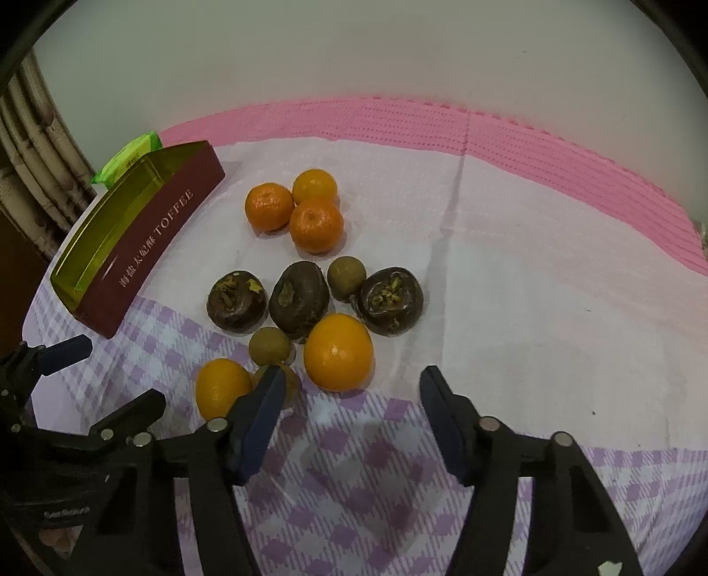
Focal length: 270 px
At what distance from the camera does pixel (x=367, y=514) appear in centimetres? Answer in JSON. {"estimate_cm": 12}
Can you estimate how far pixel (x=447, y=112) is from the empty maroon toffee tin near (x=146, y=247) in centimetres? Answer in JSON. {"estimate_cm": 44}
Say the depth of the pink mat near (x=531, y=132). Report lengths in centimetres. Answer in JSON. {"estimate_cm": 30}
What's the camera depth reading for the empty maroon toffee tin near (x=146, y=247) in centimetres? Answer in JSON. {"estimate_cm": 22}
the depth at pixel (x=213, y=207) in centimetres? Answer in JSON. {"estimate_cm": 27}
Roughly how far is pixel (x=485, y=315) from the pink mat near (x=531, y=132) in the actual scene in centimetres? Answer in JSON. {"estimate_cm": 34}
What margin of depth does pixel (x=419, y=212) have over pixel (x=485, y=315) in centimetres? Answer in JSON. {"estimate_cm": 5}
